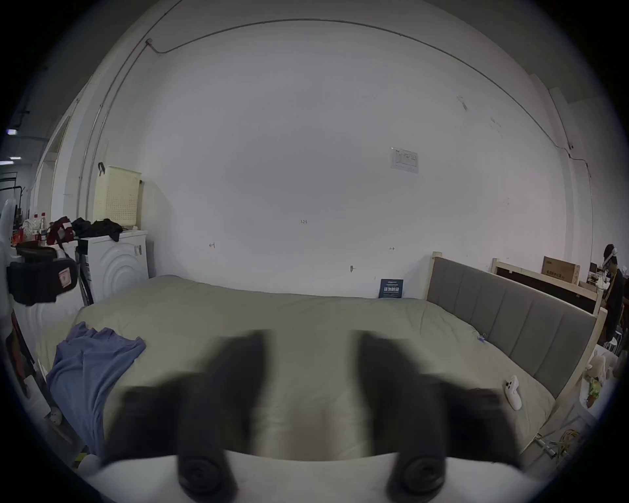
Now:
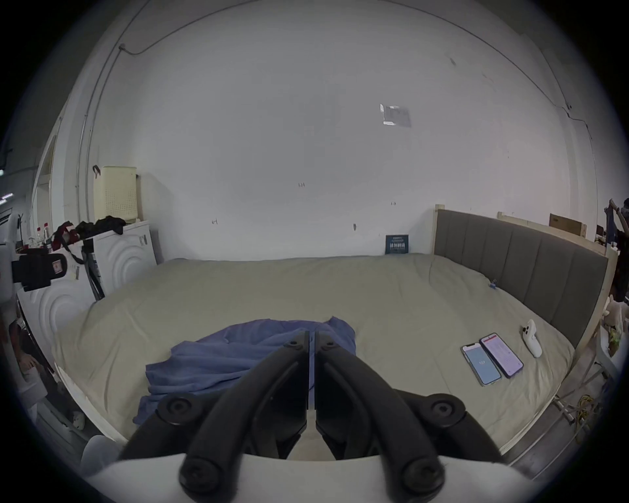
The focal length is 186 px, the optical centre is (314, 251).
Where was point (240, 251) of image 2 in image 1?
[234, 278]
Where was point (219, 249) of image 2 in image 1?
[214, 272]
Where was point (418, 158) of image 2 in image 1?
[420, 204]
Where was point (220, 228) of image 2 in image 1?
[217, 252]
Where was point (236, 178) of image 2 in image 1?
[239, 205]
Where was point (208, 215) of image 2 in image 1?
[206, 237]
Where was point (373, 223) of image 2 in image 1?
[370, 266]
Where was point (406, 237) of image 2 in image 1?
[401, 281]
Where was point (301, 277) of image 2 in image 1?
[294, 318]
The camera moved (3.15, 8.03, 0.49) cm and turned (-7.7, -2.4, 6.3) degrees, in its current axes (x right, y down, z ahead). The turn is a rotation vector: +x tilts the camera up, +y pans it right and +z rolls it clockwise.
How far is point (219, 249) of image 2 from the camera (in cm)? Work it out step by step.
Match in image 1: (214, 272)
Lens distortion: too large to triangulate
Estimated depth ≈ 123.0 cm
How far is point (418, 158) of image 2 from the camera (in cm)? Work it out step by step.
Match in image 1: (420, 204)
Lens distortion: too large to triangulate
Estimated depth ≈ 104.9 cm
